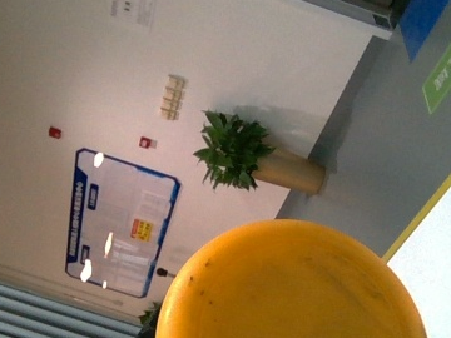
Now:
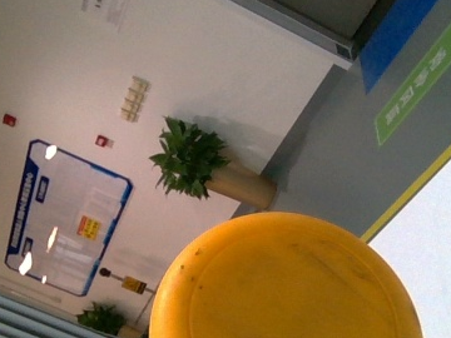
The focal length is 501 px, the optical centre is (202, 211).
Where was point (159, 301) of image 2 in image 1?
moved
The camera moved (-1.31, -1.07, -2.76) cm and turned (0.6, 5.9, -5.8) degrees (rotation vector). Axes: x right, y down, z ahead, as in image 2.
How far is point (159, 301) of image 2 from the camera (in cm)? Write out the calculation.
Match in image 1: it moved, so can't triangulate
Estimated depth ≈ 7.0 cm
